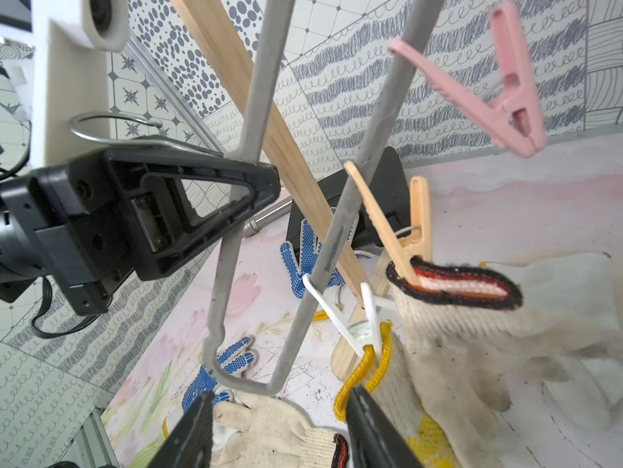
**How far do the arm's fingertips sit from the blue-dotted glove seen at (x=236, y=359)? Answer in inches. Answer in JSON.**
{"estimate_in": 16.6}

